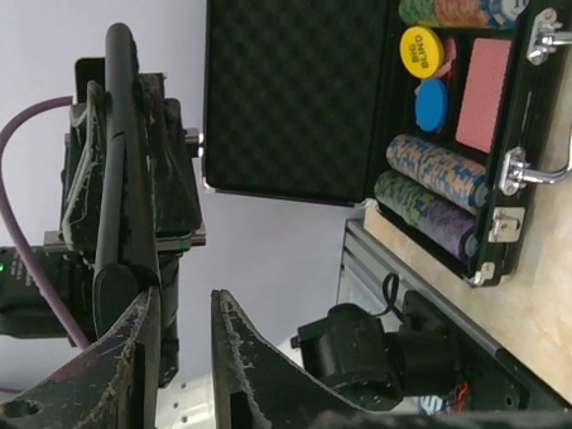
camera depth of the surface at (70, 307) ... 32.0 cm
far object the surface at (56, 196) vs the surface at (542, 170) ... the surface at (56, 196)
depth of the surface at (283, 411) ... 7.0 cm
